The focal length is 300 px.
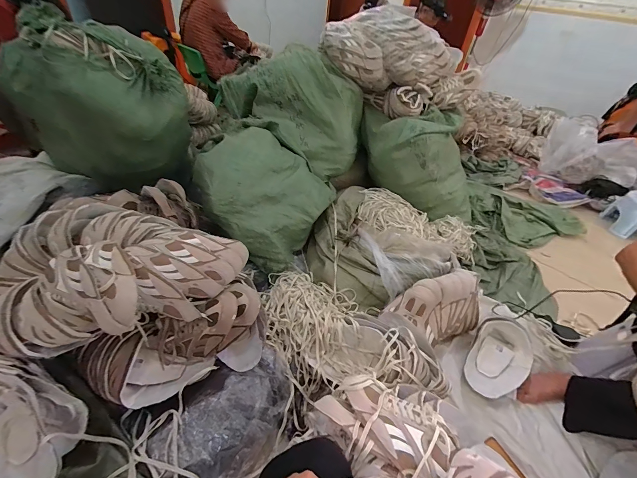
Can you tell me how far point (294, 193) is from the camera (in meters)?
1.04

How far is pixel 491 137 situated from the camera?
2.11m

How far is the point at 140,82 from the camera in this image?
96.3 centimetres

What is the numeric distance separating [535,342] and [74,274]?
130.5 centimetres

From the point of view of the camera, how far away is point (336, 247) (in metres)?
1.16

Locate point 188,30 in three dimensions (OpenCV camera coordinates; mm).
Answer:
(-957, -1532, 2193)

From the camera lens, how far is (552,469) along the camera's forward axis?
0.79m

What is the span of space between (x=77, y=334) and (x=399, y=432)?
64.5cm

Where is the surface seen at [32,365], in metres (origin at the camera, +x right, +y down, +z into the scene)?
(-0.554, 0.246, 0.580)

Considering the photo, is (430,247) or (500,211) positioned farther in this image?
(500,211)

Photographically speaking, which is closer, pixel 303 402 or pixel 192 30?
pixel 303 402

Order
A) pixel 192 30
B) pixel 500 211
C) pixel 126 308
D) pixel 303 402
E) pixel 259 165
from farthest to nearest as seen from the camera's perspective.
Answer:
pixel 192 30, pixel 500 211, pixel 259 165, pixel 303 402, pixel 126 308

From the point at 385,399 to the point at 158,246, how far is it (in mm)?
563

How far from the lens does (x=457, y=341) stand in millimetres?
1020

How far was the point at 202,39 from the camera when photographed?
224.7cm

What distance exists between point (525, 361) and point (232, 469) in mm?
913

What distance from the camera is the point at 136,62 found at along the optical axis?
96.9cm

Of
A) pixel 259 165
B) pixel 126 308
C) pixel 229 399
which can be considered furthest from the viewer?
pixel 259 165

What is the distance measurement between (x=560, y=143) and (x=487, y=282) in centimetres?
152.2

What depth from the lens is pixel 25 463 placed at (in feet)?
1.69

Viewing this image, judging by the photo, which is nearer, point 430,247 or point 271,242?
point 271,242

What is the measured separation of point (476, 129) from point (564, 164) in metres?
0.65

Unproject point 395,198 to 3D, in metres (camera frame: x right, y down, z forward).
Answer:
(0.353, -0.189, 1.378)
